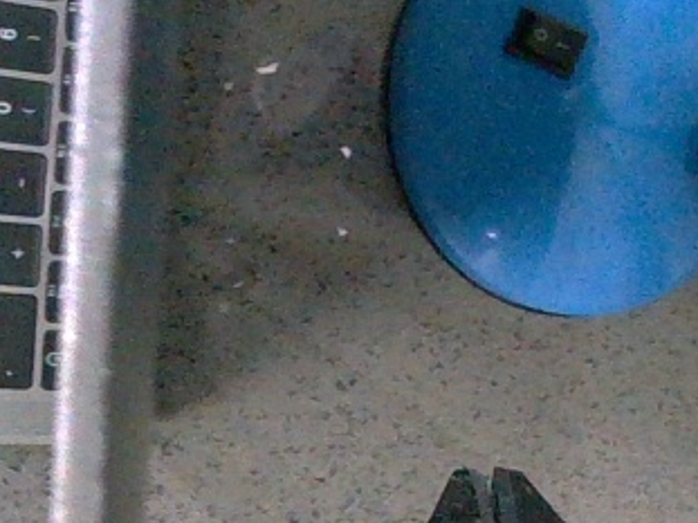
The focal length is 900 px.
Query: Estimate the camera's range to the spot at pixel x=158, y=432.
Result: 270 mm.
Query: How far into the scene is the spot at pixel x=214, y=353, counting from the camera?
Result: 272 mm.
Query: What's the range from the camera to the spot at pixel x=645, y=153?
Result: 282 mm.
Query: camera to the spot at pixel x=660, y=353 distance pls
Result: 321 mm.
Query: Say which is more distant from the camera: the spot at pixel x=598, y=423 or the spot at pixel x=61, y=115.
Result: The spot at pixel x=598, y=423.
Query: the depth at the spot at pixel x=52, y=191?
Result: 248 mm.
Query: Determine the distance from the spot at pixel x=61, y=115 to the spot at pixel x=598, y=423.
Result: 205 mm.
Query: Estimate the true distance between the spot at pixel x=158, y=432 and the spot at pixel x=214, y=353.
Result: 29 mm.
